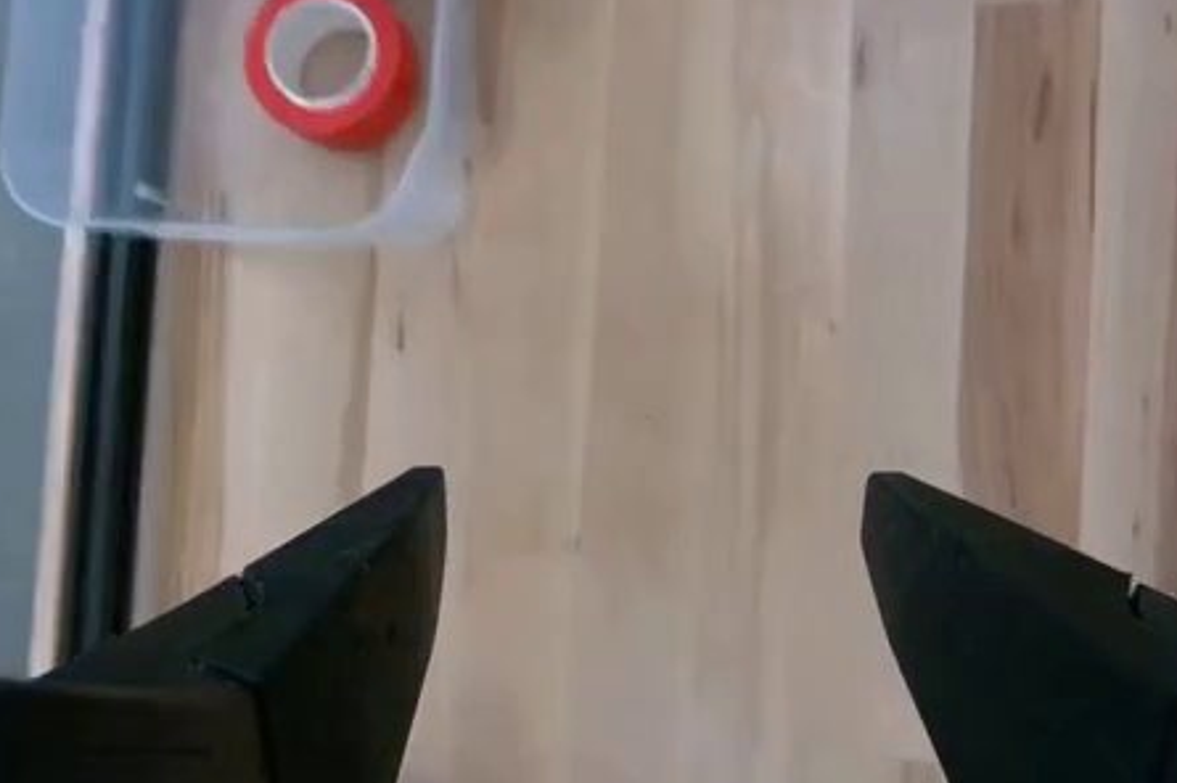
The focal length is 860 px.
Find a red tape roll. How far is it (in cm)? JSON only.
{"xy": [326, 3], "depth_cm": 32.1}
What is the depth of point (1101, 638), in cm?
6.6
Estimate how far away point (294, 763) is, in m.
0.064
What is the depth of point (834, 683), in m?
0.316
